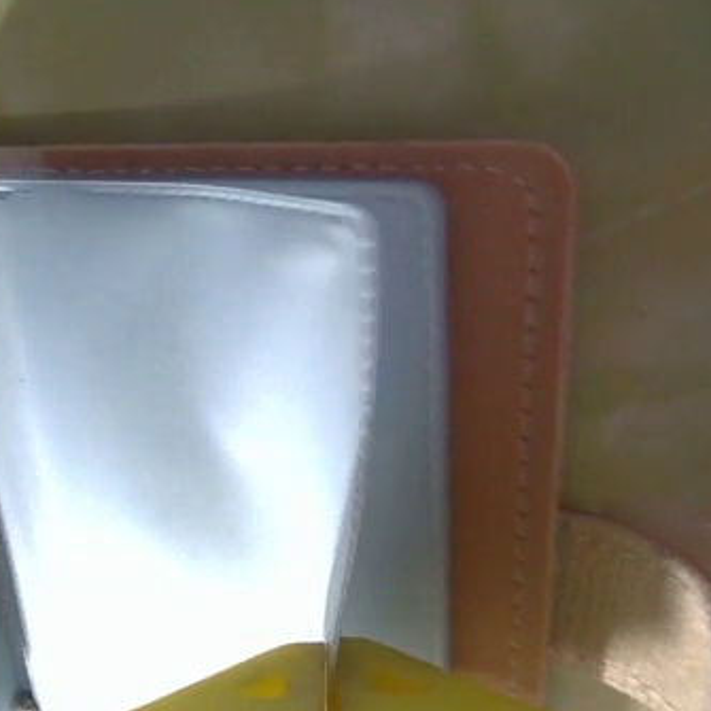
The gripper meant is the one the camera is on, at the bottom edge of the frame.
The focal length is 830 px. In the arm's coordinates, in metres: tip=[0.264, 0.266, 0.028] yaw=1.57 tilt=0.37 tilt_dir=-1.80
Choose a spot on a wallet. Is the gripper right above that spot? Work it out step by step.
Wallet: pixel (22, 436)
Going straight down, the gripper lands at: (361, 619)
Gap right in the picture ≈ -0.047 m
Gap up in the picture ≈ 0.019 m
Picture right, in the arm's axes = (cos(yaw), sin(yaw)) = (cos(1.57), sin(1.57)) = (0.001, 1.000)
Picture up, in the arm's axes = (-sin(yaw), cos(yaw)) = (-1.000, 0.001)
Move = gap right × picture right + gap up × picture up = -0.047 × (0.001, 1.000) + 0.019 × (-1.000, 0.001) = (-0.019, -0.047) m
Target = tip + move = (0.264, 0.266) + (-0.019, -0.047) = (0.245, 0.219) m
Length of the move = √((-0.019)² + (-0.047)²) = 0.051 m
Lined up (within 0.02 m)? 0.051 ≥ 0.02, so no
